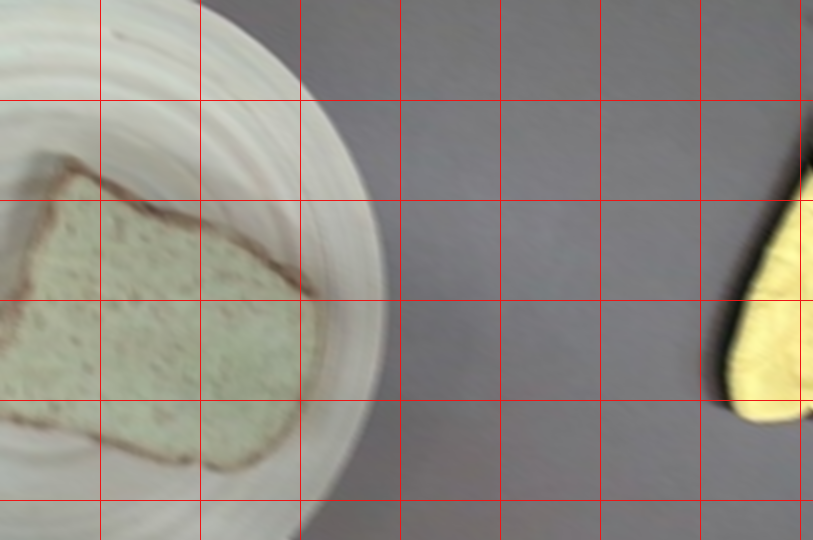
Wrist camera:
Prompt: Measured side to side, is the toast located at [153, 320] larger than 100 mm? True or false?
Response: true

